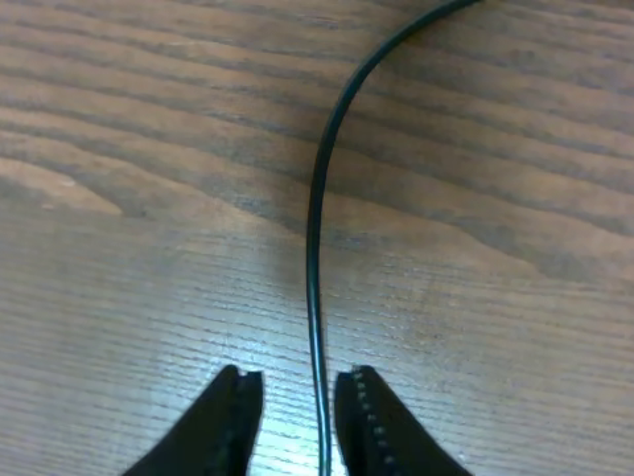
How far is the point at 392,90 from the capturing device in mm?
162

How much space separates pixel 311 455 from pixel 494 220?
0.377 feet

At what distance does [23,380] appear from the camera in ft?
0.563

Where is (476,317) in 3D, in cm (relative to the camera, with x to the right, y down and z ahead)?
(6.0, 3.0, 16.4)

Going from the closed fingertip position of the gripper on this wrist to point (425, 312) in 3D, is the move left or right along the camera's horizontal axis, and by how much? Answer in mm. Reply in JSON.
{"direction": "right", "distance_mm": 46}

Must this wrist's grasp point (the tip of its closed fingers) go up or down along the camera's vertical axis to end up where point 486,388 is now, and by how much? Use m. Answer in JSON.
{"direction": "down", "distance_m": 0.023}

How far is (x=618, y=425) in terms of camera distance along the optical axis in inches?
6.42

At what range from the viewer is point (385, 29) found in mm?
161

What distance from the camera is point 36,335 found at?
6.72 inches

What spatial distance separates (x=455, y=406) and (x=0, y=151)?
20.8 centimetres

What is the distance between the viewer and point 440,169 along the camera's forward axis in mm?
162

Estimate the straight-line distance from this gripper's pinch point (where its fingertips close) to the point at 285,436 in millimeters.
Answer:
86

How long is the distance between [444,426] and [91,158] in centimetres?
17.4

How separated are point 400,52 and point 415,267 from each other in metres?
0.081

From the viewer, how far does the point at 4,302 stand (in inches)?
6.72

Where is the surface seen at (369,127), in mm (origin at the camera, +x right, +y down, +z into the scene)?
(19, -42, 163)

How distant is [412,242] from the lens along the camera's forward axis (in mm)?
164

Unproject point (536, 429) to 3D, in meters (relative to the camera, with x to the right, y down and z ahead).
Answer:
(0.083, 0.072, 0.164)

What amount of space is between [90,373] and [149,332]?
31mm

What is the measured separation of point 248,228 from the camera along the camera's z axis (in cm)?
16.6

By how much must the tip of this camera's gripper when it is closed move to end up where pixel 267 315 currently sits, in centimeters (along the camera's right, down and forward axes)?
(-1.4, -0.4, 7.2)

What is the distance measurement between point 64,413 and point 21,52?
14.8 cm
